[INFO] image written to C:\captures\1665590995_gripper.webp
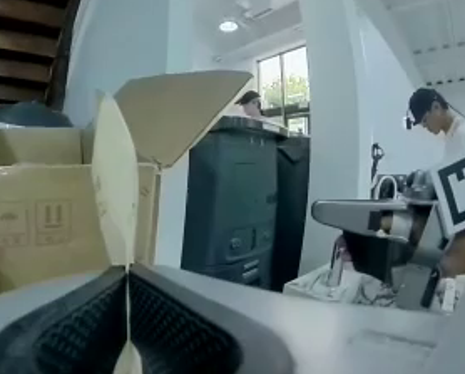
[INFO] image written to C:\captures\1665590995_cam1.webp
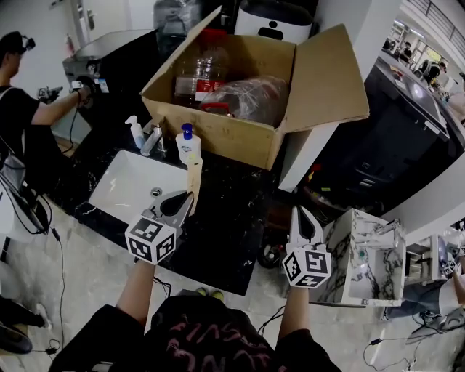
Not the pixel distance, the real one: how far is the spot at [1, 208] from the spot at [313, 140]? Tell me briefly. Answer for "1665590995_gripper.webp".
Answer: Approximately 130.4 centimeters.
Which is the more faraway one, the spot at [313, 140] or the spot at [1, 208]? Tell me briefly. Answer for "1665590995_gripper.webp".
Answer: The spot at [313, 140], I'd say.
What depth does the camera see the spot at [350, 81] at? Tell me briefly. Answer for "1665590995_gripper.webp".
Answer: Roughly 115.2 centimeters.
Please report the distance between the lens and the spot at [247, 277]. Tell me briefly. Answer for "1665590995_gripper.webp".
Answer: Roughly 111.5 centimeters.
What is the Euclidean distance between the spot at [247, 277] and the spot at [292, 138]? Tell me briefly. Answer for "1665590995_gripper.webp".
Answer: roughly 79.2 centimeters
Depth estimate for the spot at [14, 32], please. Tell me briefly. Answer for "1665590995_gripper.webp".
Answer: About 111.6 centimeters.
